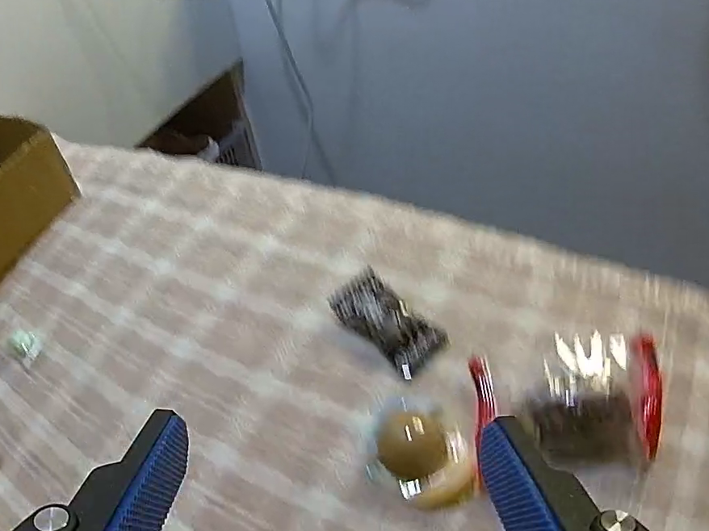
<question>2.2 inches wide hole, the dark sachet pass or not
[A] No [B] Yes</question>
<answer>[B]</answer>
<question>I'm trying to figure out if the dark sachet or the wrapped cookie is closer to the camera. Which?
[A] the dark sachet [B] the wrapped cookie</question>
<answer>[B]</answer>
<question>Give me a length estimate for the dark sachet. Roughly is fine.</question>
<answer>2 inches</answer>
